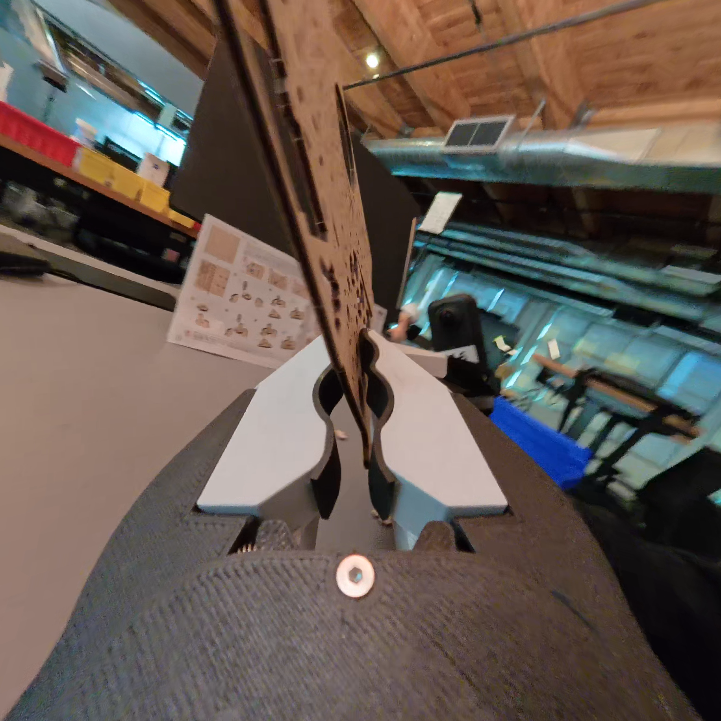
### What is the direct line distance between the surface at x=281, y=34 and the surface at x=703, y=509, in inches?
The 3D distance between the surface at x=281, y=34 and the surface at x=703, y=509 comes to 99.9 inches.

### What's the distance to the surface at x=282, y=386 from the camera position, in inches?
The surface at x=282, y=386 lies at roughly 3.8 inches from the camera.

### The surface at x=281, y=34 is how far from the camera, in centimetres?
The camera sees the surface at x=281, y=34 at a depth of 7.1 centimetres.

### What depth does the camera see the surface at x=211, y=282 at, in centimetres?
The estimated depth of the surface at x=211, y=282 from the camera is 40.9 centimetres.

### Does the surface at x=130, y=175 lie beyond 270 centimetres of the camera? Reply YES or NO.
NO.

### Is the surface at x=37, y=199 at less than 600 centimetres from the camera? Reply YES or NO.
YES.

